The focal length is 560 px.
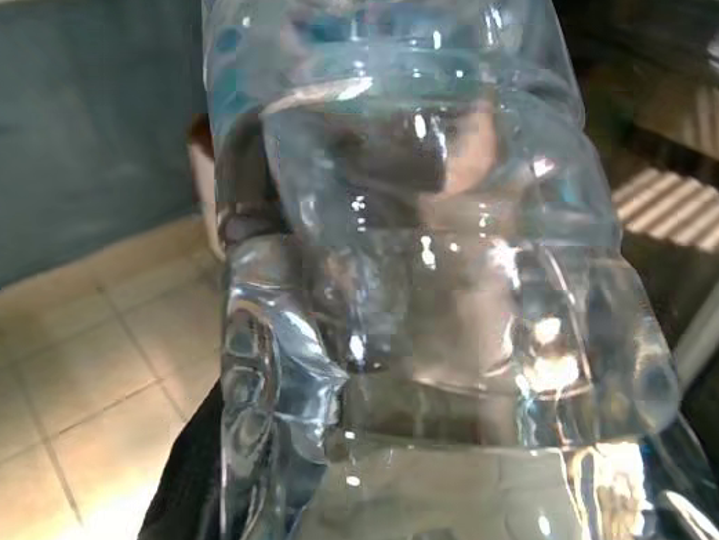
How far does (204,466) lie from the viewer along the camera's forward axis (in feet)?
0.225

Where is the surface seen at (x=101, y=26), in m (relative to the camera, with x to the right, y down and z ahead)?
(-0.409, -0.386, 0.887)

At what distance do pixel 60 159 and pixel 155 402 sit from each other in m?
0.445

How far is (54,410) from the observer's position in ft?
3.070

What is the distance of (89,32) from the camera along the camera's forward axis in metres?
0.880

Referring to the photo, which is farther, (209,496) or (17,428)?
(17,428)

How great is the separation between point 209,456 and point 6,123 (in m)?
0.999

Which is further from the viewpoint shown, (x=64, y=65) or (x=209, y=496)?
(x=64, y=65)

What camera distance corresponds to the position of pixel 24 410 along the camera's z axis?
933 millimetres

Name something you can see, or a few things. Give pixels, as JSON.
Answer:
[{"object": "bottle", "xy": [411, 283]}]

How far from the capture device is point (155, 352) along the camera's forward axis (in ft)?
3.399

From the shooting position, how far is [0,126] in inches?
34.42

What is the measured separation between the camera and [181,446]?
0.072 m

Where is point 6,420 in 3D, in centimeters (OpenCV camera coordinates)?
(-57.7, 24.6, 92.0)

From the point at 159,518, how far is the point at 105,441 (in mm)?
954

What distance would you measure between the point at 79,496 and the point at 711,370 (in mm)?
967

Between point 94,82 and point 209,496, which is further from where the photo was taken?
point 94,82

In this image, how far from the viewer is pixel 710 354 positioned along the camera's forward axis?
0.751 meters
